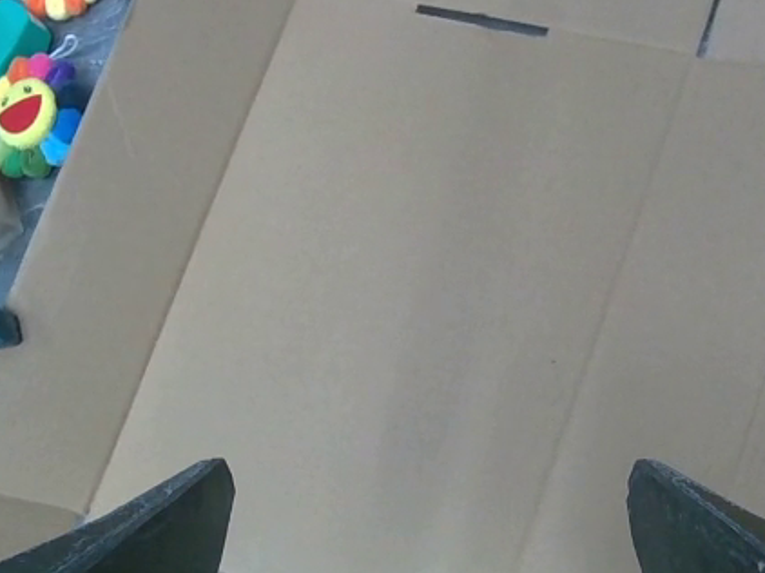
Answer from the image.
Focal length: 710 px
### Toward the flower-shaped toy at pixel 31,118: must the paper box at pixel 417,231 shift left or right in the frame?
left

### The paper box at pixel 417,231 doesn't move. Which direction in the frame, up or down, does the flower-shaped toy have to travel to reach it?
down

